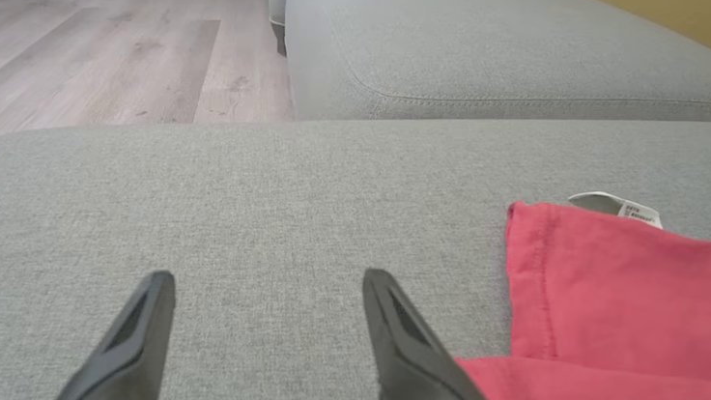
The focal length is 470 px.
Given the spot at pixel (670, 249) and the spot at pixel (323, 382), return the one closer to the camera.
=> The spot at pixel (323, 382).
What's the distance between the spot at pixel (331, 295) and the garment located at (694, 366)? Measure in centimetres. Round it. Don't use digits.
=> Thirteen centimetres.
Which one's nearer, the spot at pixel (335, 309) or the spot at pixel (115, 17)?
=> The spot at pixel (335, 309).
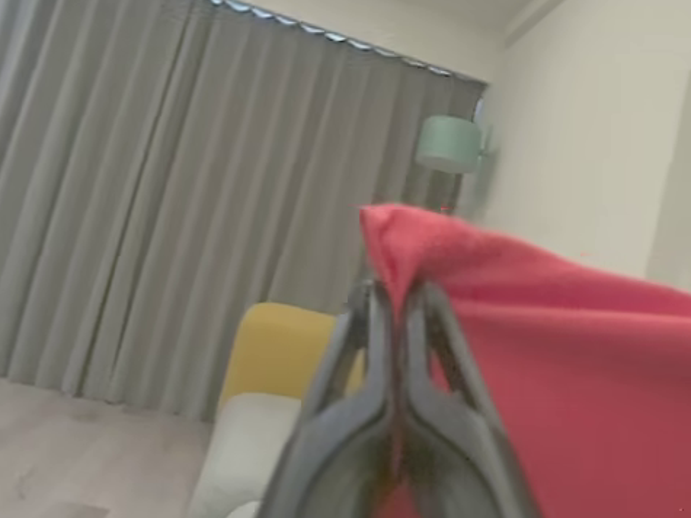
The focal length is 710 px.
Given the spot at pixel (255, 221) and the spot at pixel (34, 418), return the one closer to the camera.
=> The spot at pixel (34, 418).
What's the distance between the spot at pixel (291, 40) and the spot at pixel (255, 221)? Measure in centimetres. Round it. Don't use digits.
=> Ninety-four centimetres.
